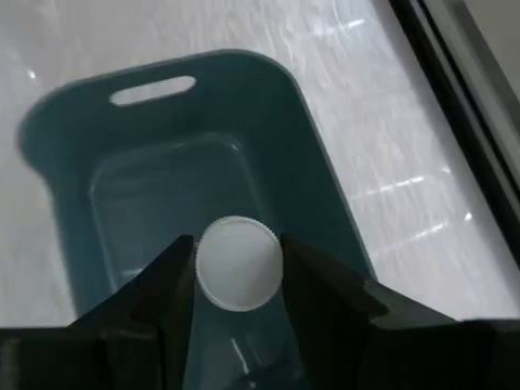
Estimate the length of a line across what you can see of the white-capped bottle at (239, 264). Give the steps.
Real size: about 2.7 cm
Edge pixels: (239, 216), (239, 311)
Size in the image = 311 - 216 = 95 px
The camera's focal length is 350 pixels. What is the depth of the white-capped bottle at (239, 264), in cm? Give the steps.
Distance = focal length * real size / size in the image = 350 * 2.7 / 95 = 9.9 cm
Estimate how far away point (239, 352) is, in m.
0.221
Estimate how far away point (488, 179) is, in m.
0.263
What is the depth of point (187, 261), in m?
0.086
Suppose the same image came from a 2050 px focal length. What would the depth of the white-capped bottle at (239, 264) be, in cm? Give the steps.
Distance = focal length * real size / size in the image = 2050 * 2.7 / 95 = 58.3 cm
